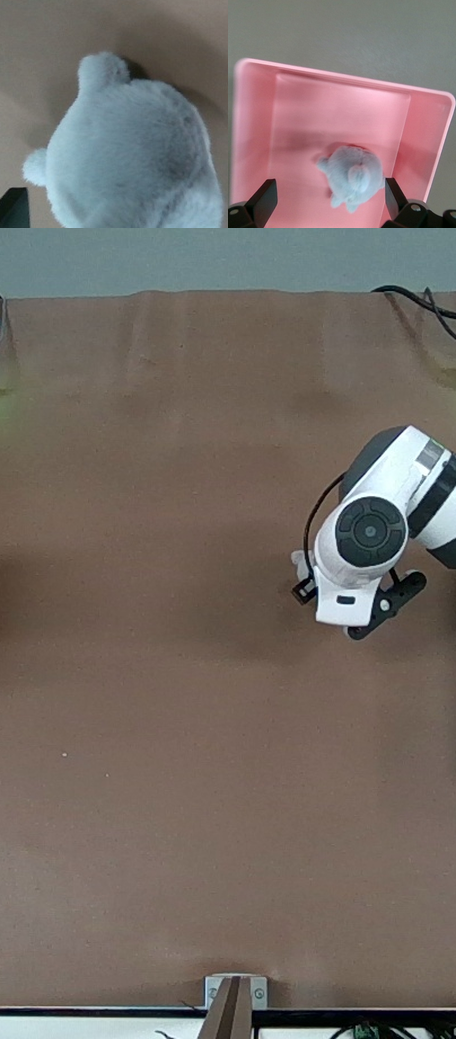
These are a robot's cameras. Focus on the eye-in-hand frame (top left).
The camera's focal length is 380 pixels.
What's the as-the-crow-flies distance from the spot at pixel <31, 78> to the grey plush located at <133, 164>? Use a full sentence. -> The straight-line distance between the spot at pixel <31, 78> and the grey plush located at <133, 164> is 10 cm.
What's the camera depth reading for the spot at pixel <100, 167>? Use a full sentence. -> The spot at pixel <100, 167> has a depth from the camera of 15 cm.
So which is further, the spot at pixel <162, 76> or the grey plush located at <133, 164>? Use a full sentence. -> Looking at the spot at pixel <162, 76> and the grey plush located at <133, 164>, the one further back is the spot at pixel <162, 76>.
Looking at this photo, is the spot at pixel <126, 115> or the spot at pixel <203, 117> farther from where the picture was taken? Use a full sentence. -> Between the spot at pixel <126, 115> and the spot at pixel <203, 117>, the greater distance from the camera belongs to the spot at pixel <203, 117>.
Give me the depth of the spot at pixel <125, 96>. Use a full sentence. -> From the lens, the spot at pixel <125, 96> is about 16 cm away.
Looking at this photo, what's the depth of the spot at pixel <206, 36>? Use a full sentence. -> The spot at pixel <206, 36> has a depth from the camera of 17 cm.
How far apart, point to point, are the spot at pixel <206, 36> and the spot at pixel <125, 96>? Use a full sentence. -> The real-world distance between the spot at pixel <206, 36> and the spot at pixel <125, 96> is approximately 5 cm.
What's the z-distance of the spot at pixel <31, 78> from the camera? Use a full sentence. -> Measured from the camera, the spot at pixel <31, 78> is 22 cm away.
